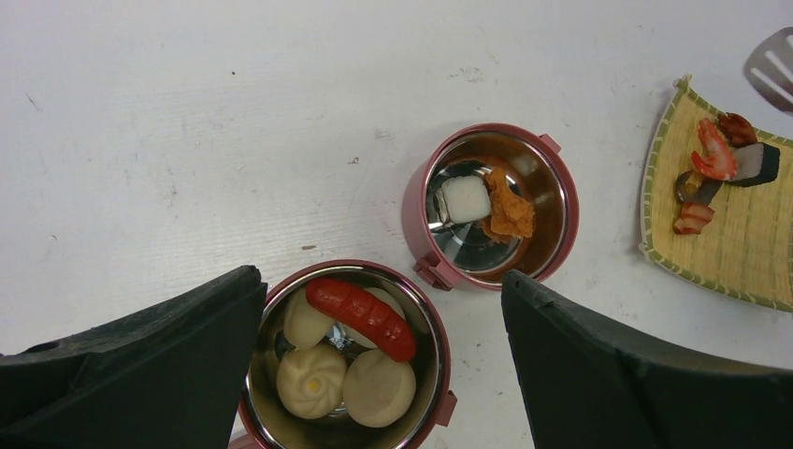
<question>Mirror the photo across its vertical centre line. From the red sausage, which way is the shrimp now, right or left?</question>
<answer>left</answer>
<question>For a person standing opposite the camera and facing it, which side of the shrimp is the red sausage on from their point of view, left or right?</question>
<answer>right</answer>
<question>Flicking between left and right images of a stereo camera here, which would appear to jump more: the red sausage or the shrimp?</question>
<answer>the red sausage</answer>
